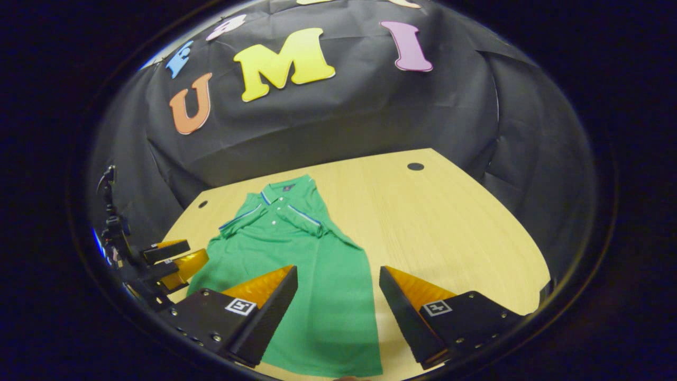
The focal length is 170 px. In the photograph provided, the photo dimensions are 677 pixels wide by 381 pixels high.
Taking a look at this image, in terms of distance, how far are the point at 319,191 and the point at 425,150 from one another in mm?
456

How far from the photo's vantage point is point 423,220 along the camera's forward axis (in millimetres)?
311

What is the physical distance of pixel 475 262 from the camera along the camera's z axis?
0.646 feet

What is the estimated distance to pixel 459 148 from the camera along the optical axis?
0.572 metres

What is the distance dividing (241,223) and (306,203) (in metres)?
0.188

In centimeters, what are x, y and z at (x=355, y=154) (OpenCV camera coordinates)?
(5.8, -17.2, 62.2)

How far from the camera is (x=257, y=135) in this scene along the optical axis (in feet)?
1.824

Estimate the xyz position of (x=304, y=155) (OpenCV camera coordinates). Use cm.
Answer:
(-13.2, -16.7, 62.1)

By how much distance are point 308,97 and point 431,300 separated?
2.082 feet

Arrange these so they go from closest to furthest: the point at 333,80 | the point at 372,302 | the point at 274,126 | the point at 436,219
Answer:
the point at 372,302
the point at 436,219
the point at 333,80
the point at 274,126

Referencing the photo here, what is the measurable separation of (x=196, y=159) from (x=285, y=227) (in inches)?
26.12

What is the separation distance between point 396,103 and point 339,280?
0.615m

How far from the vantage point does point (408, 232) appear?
0.297m

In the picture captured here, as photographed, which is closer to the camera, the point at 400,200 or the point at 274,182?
the point at 400,200

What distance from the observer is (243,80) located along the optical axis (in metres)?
0.417

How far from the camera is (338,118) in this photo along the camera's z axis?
0.536 meters

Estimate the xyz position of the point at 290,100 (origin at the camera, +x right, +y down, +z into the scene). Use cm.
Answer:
(-17.1, -37.3, 49.0)

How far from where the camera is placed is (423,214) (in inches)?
12.79

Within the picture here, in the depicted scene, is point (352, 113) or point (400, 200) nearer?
point (400, 200)

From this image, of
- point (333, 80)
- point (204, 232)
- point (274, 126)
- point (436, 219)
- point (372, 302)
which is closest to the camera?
point (372, 302)

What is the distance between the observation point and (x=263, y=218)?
0.416 metres

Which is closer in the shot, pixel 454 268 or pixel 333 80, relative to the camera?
pixel 454 268

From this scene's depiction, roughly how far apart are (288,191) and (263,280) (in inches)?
16.55
